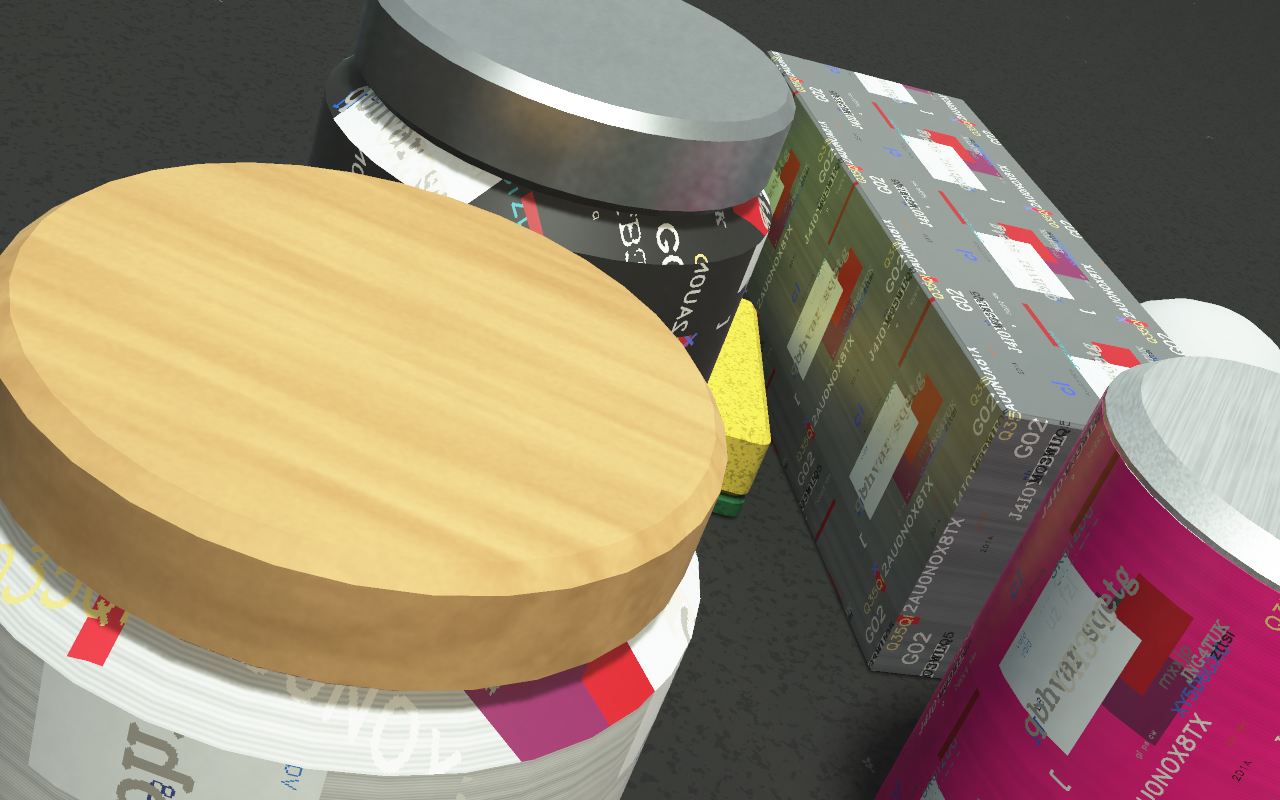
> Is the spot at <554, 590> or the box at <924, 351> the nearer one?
the spot at <554, 590>
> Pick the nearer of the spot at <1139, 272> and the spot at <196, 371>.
the spot at <196, 371>
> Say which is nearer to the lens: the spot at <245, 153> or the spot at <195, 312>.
the spot at <195, 312>
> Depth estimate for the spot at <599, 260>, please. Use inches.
8.2 inches
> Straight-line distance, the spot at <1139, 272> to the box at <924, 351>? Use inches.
12.5 inches
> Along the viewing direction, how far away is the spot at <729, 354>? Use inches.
15.4 inches
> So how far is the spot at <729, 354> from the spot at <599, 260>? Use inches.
7.3 inches
